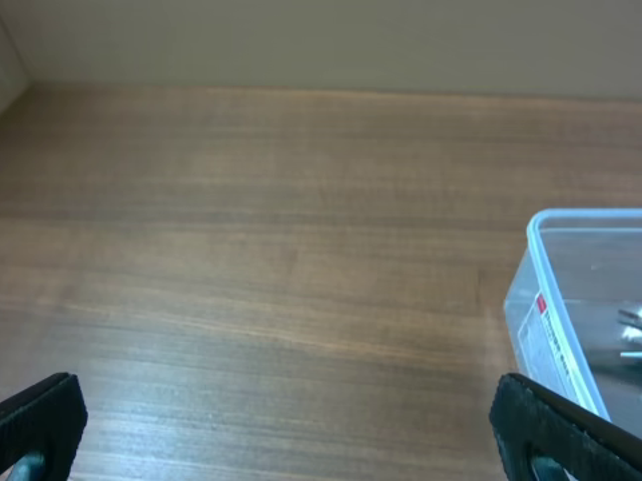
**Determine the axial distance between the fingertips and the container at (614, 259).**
0.210 m

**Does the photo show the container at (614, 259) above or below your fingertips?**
Above

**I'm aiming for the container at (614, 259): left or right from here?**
Right

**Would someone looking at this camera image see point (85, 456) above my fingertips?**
No

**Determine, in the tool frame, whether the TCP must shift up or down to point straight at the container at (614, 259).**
Down

